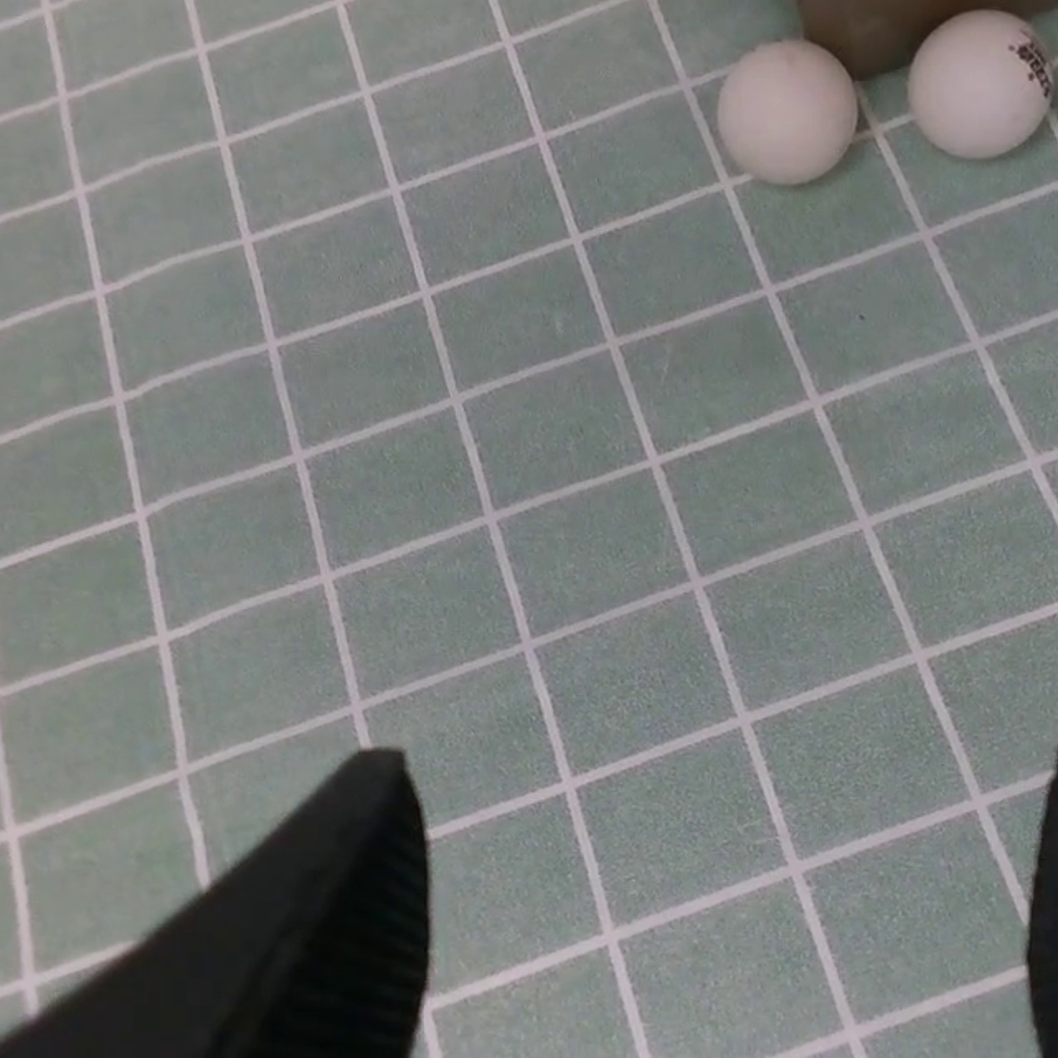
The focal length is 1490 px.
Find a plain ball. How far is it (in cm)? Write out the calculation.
Pixel: (788, 98)
Edge pixels: (787, 40), (787, 185)
Size in the image = 185 − 40 = 145 px
Real size ≈ 3.9 cm
Distance = focal length × real size ÷ size in the image = 1490 × 3.9 ÷ 145 = 40.1 cm
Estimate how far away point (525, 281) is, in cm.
43.5
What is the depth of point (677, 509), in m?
0.400
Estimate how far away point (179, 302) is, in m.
0.448
